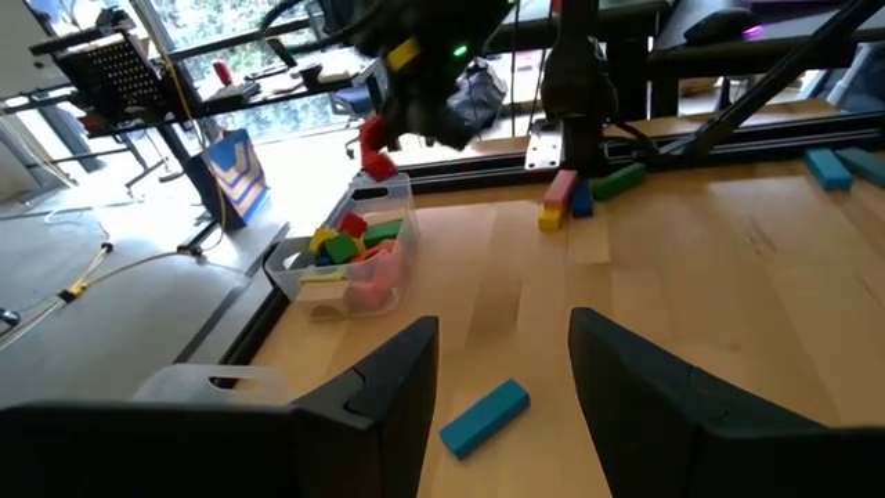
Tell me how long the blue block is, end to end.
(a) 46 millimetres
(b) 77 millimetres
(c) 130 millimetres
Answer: (b) 77 millimetres
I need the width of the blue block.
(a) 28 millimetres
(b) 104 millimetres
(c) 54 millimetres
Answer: (a) 28 millimetres
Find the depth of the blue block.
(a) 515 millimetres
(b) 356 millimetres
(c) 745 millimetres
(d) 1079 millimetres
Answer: (b) 356 millimetres
